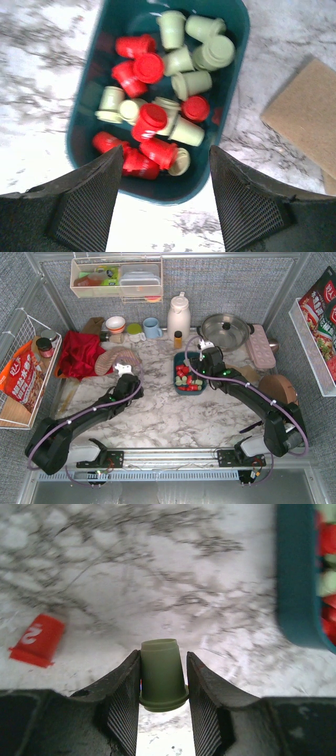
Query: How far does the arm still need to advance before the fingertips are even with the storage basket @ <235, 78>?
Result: 9.4 centimeters
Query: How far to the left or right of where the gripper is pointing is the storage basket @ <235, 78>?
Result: right by 7.4 centimeters
